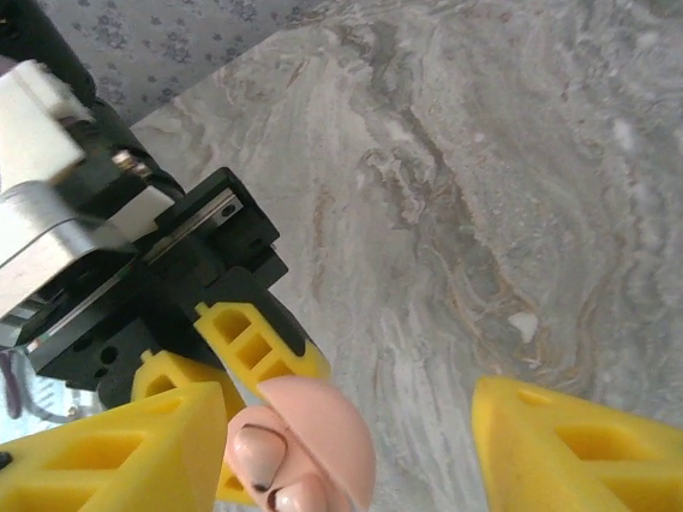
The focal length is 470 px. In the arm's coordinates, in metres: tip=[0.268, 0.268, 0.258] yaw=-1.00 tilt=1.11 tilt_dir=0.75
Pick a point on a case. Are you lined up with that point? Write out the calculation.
Case: pixel (319, 441)
Where the gripper would land if lowered vertically: (484, 509)
Error right in the image ~ -0.021 m
Error up in the image ~ 0.000 m
Image right, in the arm's axes = (cos(yaw), sin(yaw)) = (cos(-1.00), sin(-1.00)) = (0.540, -0.841)
Image up, in the arm's axes = (-sin(yaw), cos(yaw)) = (0.841, 0.540)
Move = error right * image right + error up * image up = -0.021 * (0.540, -0.841) + 0.000 * (0.841, 0.540) = (-0.011, 0.018) m
Target = tip + move = (0.268, 0.268) + (-0.011, 0.018) = (0.257, 0.286) m
Distance to move = sqrt((-0.011)**2 + 0.018**2) = 0.021 m
Lined up (within 0.02 m)? 0.021 >= 0.02, so no
